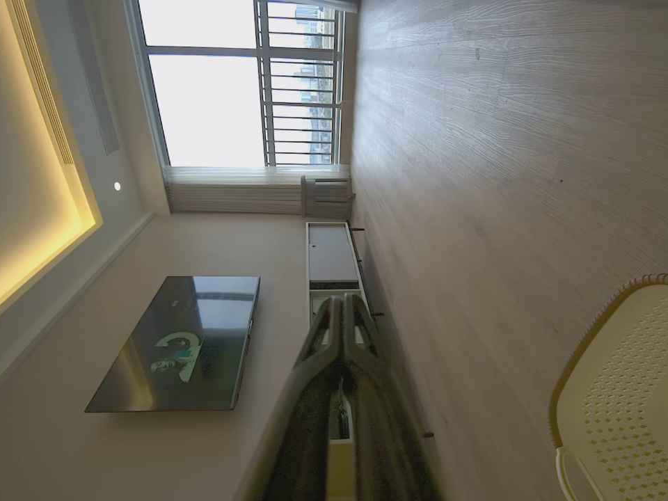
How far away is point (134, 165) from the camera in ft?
12.49

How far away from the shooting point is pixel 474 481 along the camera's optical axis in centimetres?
108.2

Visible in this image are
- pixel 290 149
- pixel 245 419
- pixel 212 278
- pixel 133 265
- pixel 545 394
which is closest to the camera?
pixel 545 394

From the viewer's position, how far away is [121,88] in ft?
11.31

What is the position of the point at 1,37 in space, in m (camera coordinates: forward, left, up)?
(2.522, 2.541, 1.629)

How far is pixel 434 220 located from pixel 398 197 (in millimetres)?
581

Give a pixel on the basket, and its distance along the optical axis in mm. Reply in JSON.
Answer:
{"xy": [662, 390], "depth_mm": 407}

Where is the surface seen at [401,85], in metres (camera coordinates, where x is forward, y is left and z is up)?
(1.772, -0.352, 0.856)

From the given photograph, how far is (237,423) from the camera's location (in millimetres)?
1759

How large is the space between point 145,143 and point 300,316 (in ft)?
8.92

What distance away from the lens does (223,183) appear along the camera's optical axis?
148.45 inches

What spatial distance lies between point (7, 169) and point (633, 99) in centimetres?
352.7

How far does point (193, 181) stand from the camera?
377.8 centimetres

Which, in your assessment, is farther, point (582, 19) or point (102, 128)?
point (102, 128)

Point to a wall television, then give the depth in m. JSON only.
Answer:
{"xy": [188, 341], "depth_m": 2.144}

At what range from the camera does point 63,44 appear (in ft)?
9.70

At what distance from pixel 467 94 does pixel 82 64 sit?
373.2 cm

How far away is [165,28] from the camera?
344.7 cm

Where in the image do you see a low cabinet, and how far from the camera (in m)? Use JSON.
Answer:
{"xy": [331, 253], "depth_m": 2.483}

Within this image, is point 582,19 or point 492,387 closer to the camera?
point 582,19
